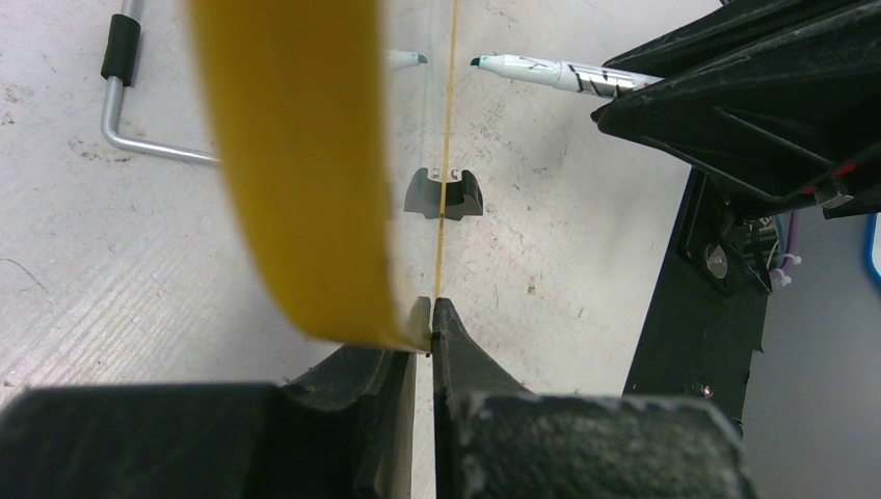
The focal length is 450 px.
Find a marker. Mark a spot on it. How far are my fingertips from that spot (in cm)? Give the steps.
Where the fingertips would meet: at (422, 306), depth ≈ 14.9 cm
Marker: at (582, 78), depth ≈ 16.0 cm
Ahead = object depth - fingertip depth = 16.0 - 14.9 = 1.1 cm
Right of the fingertips ≈ 5.7 cm
Down from the fingertips ≈ -8.0 cm
Distance = sqrt(ahead^2 + right^2 + down^2) = sqrt(1.1^2 + 5.7^2 + (-8.0)^2) = 9.9 cm
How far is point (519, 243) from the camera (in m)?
0.272
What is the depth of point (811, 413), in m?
0.411
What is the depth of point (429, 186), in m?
0.245
